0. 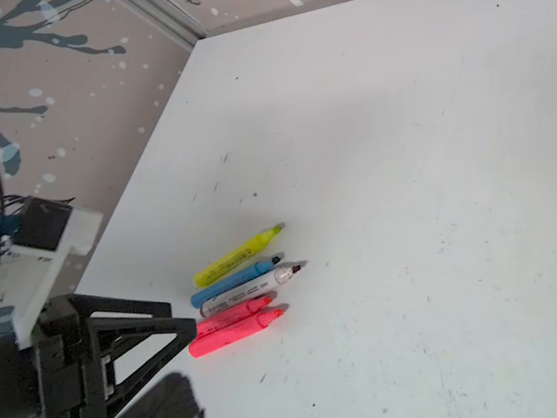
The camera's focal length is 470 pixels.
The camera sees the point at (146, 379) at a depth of 438 mm.
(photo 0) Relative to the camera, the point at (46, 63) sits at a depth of 828 mm.
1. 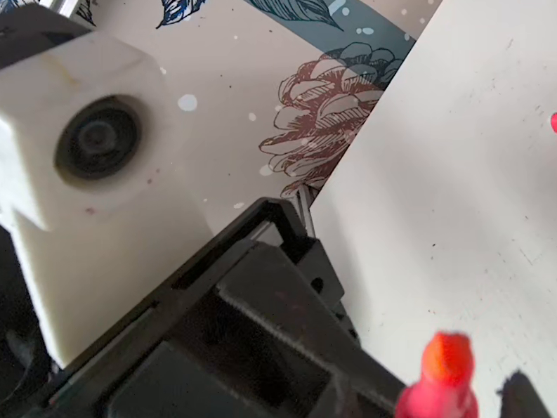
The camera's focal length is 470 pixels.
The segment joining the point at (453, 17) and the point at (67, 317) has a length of 504 mm.
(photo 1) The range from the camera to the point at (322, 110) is 704 mm.
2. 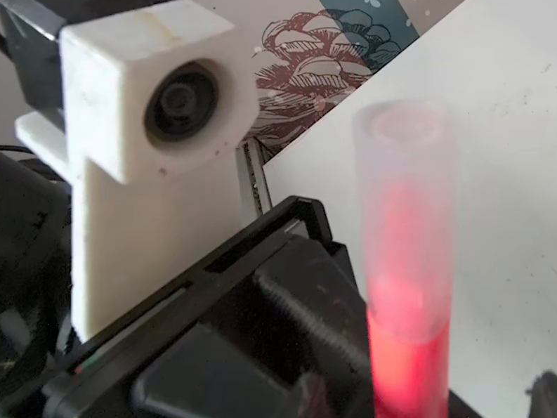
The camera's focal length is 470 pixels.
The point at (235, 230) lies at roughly 169 mm from the camera.
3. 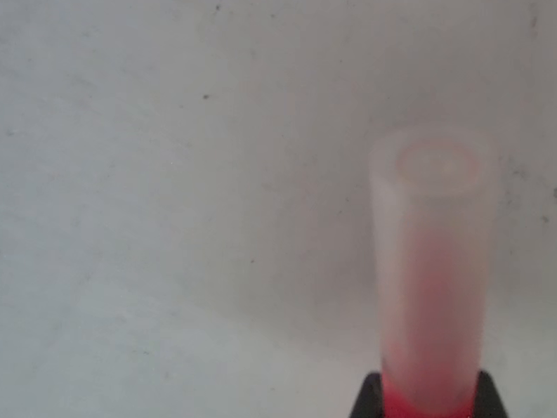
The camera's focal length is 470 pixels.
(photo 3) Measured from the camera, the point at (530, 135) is 135 mm away.
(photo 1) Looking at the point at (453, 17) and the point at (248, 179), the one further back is the point at (248, 179).
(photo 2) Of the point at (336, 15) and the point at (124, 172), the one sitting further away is the point at (336, 15).
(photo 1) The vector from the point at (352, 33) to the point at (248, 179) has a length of 256 mm.
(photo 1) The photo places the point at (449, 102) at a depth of 468 mm.
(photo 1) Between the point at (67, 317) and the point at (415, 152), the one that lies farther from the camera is the point at (415, 152).
